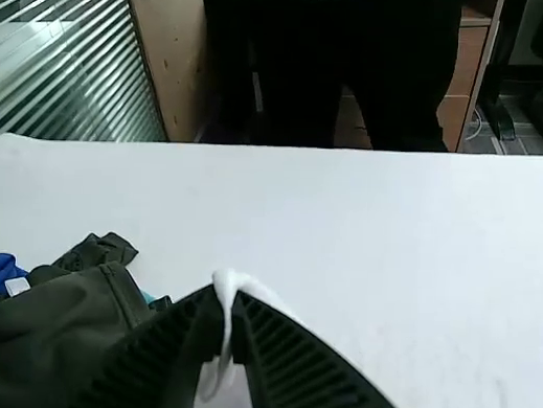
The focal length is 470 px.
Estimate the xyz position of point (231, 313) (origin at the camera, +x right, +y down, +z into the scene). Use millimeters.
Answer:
(-11, 29, 125)

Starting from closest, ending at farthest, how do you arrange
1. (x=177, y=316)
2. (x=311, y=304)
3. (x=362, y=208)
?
1. (x=177, y=316)
2. (x=311, y=304)
3. (x=362, y=208)

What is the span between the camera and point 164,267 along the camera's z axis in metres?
0.458

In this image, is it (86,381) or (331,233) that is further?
(331,233)

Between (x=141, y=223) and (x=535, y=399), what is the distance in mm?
389

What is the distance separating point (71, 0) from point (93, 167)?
0.522 meters

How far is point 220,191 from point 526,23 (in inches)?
76.11

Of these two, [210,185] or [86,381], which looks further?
[210,185]

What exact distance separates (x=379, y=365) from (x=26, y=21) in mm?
805

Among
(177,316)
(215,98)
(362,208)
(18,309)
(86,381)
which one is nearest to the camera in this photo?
(86,381)

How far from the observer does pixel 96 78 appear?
40.83 inches

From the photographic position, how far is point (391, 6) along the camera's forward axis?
865 mm

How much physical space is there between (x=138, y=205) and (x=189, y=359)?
0.451m

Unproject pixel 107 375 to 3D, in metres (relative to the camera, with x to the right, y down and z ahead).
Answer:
(-0.032, 0.034, 0.091)

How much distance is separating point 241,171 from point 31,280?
285mm

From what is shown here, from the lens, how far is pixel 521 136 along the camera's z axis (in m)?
1.899

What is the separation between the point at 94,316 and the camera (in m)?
0.338

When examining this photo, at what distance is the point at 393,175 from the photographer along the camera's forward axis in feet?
1.828

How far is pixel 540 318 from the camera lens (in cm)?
39.6

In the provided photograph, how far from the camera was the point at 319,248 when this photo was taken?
470 mm

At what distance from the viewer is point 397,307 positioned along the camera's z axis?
411mm

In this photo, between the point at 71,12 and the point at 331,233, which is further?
the point at 71,12

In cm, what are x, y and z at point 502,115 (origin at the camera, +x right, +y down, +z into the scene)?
(91.4, -34.9, 193.9)
